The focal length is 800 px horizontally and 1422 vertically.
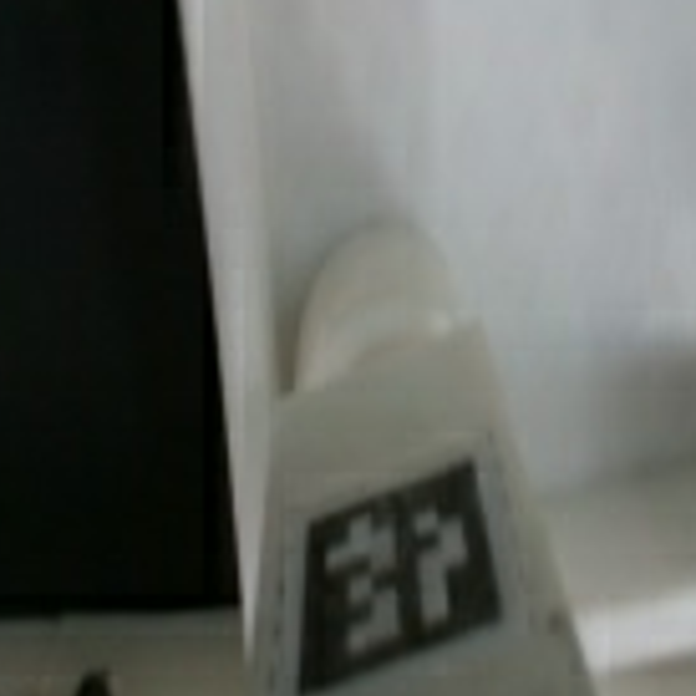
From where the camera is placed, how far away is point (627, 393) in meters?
0.15

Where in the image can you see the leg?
[398,546]

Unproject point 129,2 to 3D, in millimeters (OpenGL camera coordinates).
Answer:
(-36, 32, -137)

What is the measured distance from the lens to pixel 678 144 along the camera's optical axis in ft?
0.48

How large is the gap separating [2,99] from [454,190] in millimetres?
77

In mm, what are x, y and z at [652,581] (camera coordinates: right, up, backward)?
(58, -25, -149)

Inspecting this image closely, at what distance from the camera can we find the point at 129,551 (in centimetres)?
15.7

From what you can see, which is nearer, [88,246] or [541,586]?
[541,586]

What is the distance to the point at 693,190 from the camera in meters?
0.15

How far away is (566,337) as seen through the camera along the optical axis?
0.15 m

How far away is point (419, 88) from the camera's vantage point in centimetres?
14.0

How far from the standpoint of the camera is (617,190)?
0.15 meters

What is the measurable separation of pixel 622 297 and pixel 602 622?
0.04 meters

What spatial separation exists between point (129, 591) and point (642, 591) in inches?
3.84

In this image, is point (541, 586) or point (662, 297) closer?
point (541, 586)

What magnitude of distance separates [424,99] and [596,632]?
6.2 cm

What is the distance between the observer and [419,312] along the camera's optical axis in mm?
136

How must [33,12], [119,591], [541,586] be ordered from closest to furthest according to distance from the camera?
[541,586] < [33,12] < [119,591]
